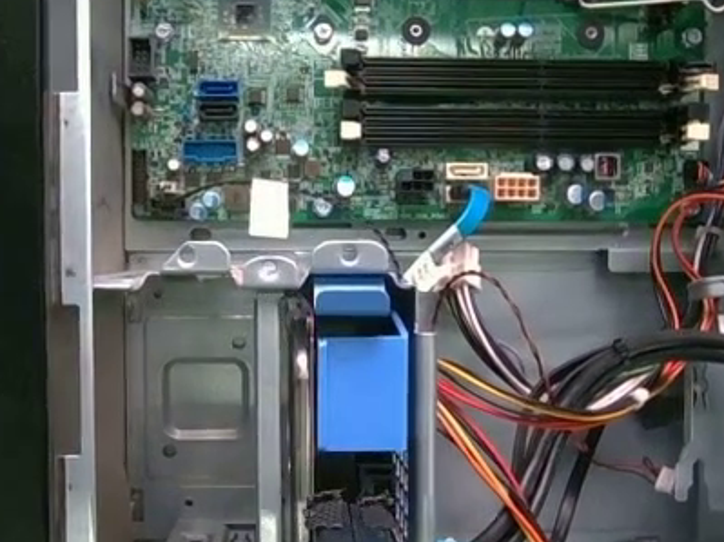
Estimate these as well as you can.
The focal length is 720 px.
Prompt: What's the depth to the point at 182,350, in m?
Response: 0.309 m

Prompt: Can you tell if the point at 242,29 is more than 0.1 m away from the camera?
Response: Yep

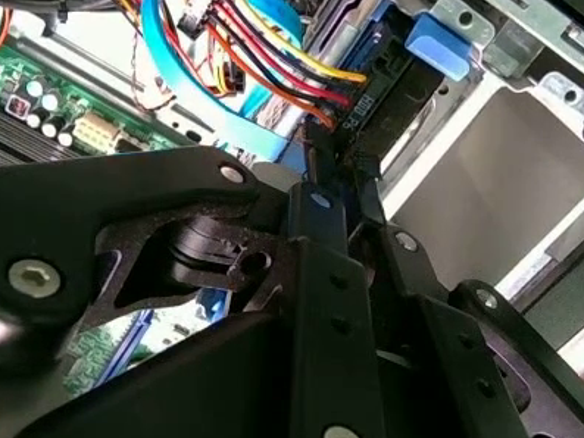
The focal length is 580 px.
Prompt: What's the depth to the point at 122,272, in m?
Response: 0.097 m

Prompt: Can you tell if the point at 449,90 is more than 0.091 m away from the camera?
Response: Yep

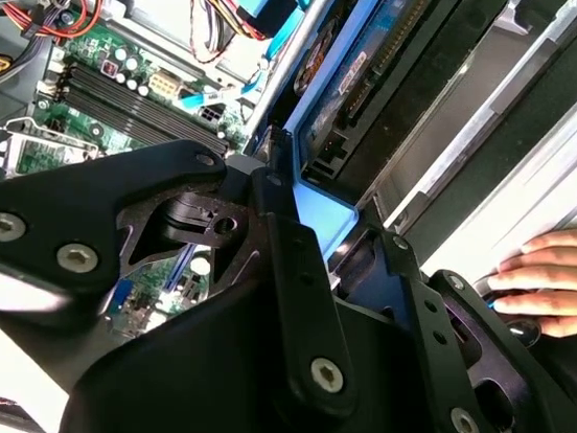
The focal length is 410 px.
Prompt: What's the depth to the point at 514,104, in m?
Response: 0.159 m

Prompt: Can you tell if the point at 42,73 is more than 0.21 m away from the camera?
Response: Yep

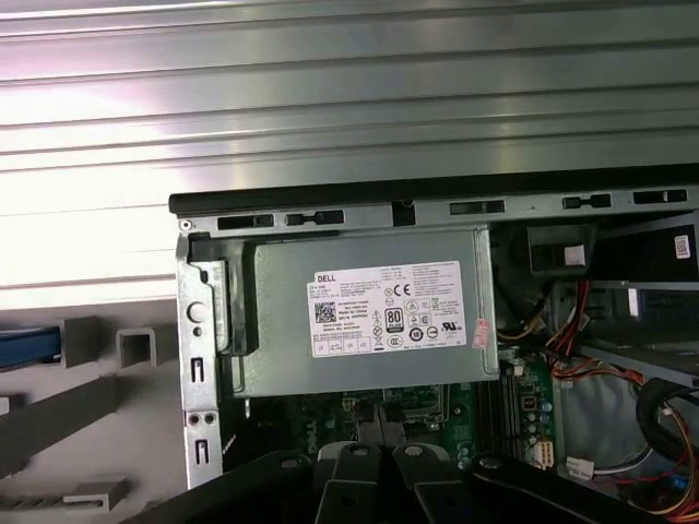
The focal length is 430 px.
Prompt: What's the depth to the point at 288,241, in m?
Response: 0.214 m

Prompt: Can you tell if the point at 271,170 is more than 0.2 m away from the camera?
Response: Yep

